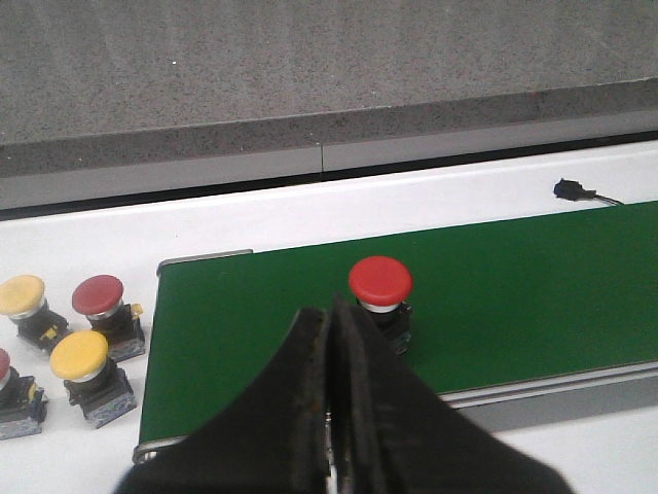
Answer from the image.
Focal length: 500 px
2.7 cm wide hole, the red button seen at (380,280) pass or not
Format: JSON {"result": false}
The yellow button seen at (78,355) is how far from the red button seen at (380,280)? (Unit: centimetres) Format: JSON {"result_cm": 21.6}
How far is the red button seen at (380,280) from me, looking through this camera? (Unit: centimetres) Format: JSON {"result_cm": 31.7}
